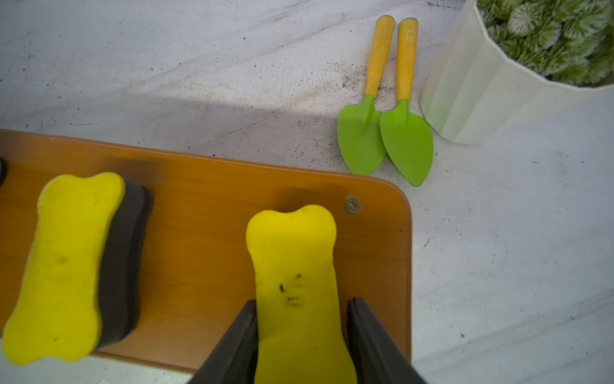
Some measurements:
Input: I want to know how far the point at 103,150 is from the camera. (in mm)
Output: 123 mm
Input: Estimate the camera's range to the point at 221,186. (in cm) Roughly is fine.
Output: 12 cm
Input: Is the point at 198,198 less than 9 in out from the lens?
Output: Yes
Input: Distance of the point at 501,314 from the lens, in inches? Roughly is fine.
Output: 9 in
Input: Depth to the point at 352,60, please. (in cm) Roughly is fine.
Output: 31 cm
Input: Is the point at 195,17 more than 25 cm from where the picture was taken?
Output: Yes
